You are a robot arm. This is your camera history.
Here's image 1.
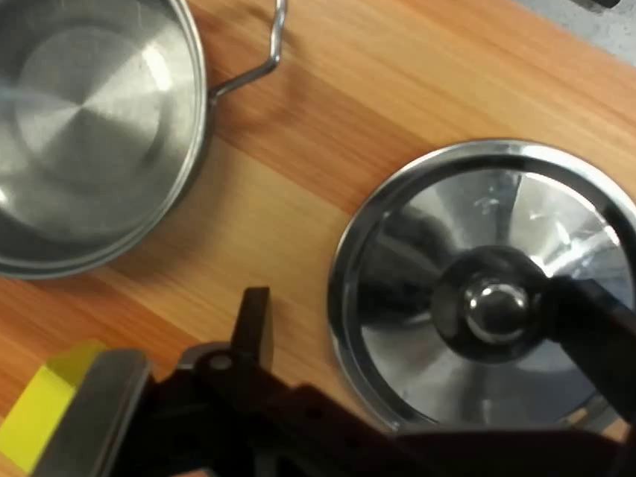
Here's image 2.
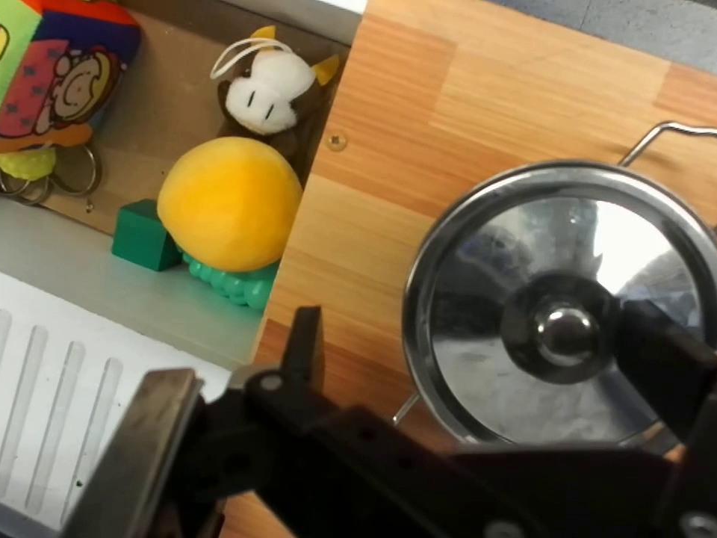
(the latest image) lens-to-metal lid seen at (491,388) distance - 163 mm
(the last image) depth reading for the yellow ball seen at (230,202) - 248 mm
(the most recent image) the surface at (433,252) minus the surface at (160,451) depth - 64 mm
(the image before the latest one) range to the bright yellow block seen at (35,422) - 159 mm
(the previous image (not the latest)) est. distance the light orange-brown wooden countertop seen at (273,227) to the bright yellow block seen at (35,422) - 90 mm
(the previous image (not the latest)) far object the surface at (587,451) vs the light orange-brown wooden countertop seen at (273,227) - The light orange-brown wooden countertop seen at (273,227)
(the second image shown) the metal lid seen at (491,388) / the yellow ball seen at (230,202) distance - 145 mm
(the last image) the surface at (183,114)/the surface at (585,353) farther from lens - The surface at (183,114)
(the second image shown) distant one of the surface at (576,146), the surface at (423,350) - The surface at (576,146)
